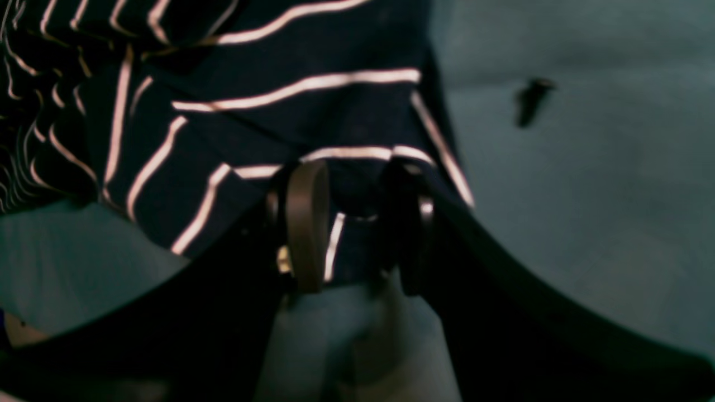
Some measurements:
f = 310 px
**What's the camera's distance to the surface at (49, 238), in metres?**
Approx. 0.244 m.

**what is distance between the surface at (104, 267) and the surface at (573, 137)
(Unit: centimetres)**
Approx. 29.2 cm.

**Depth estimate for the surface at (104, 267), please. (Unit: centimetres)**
Approx. 22.0 cm.

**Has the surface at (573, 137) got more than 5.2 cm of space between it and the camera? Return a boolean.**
True

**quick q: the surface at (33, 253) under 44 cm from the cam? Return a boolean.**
True

